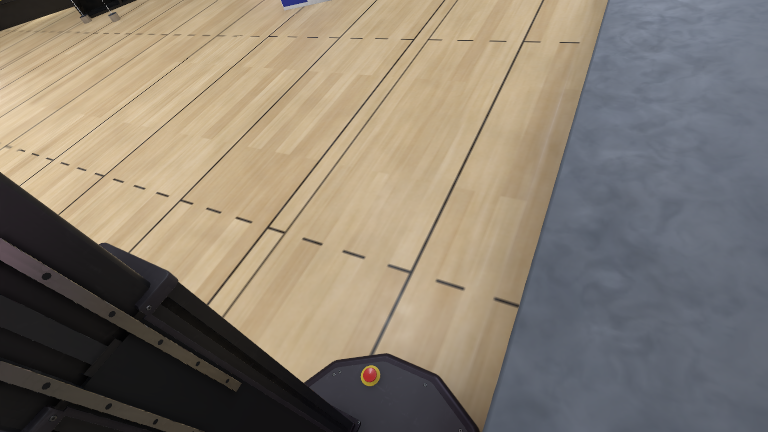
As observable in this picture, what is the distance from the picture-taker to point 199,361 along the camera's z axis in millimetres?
393

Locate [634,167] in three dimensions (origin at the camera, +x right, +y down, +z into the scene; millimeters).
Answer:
(264, -51, 395)

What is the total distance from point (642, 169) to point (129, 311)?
1.676 feet

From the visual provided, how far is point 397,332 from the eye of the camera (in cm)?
122.7

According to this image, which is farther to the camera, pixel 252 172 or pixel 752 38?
pixel 252 172

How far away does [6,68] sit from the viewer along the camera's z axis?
13.122 feet

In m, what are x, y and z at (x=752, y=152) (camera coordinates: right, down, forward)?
(0.370, -0.064, 0.376)

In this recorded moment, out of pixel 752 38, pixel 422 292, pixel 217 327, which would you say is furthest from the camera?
pixel 422 292

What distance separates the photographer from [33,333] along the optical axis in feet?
0.863

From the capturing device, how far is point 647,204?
0.364 m

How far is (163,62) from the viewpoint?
316.8cm

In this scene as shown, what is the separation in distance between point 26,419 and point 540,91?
2051mm

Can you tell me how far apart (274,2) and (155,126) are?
1.849 meters

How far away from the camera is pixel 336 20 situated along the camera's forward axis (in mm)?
2967

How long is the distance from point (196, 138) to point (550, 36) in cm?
217.5

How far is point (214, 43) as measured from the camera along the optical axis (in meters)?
3.201

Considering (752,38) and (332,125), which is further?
(332,125)

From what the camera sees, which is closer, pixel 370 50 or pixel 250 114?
pixel 250 114

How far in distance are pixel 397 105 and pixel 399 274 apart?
1.064 metres

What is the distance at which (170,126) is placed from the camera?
2433 millimetres

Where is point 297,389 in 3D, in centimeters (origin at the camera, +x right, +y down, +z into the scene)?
(-13.5, 27.1, 58.6)

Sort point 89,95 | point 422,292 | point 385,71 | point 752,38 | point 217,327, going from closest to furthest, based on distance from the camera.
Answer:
point 217,327, point 752,38, point 422,292, point 385,71, point 89,95

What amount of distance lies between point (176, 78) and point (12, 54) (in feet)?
10.167
